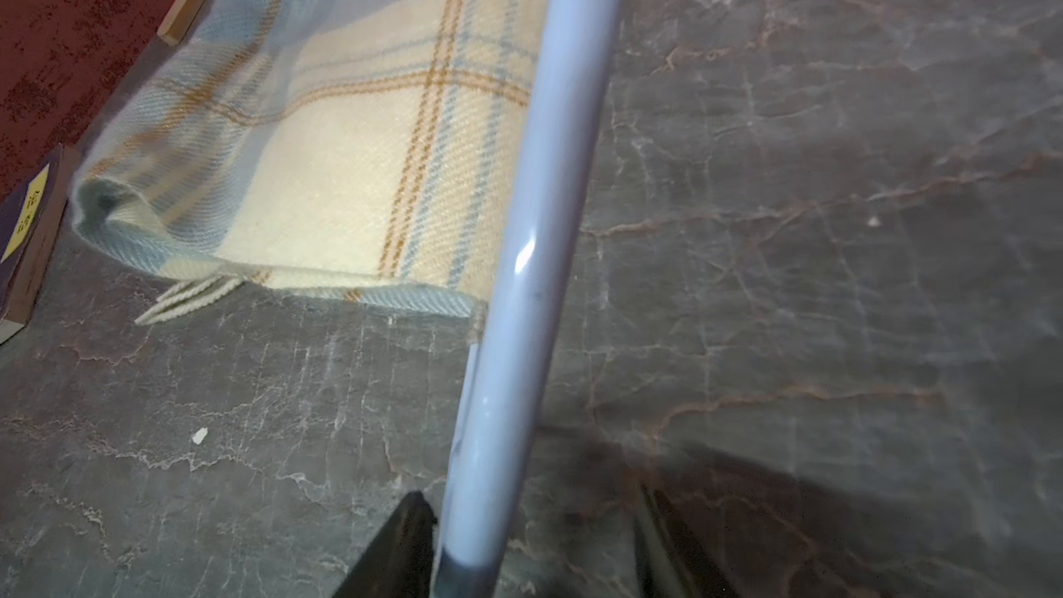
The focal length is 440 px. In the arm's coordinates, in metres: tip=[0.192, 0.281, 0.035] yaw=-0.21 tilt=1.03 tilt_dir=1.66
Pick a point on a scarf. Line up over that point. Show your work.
Scarf: pixel (347, 151)
Going straight down, the gripper lands at: (530, 519)
Error right in the picture ≈ -0.075 m
Error up in the picture ≈ 0.117 m
Picture right, in the arm's axes = (cos(yaw), sin(yaw)) = (cos(-0.21), sin(-0.21)) = (0.978, -0.208)
Picture up, in the arm's axes = (-sin(yaw), cos(yaw)) = (0.208, 0.978)
Move = error right · picture right + error up · picture up = -0.075 · (0.978, -0.208) + 0.117 · (0.208, 0.978) = (-0.049, 0.130) m
Target = tip + move = (0.192, 0.281) + (-0.049, 0.130) = (0.143, 0.411) m
Distance to move = √((-0.049)² + 0.130²) = 0.139 m
Lined up before moving (within 0.02 m)? 0.139 ≥ 0.02, so no
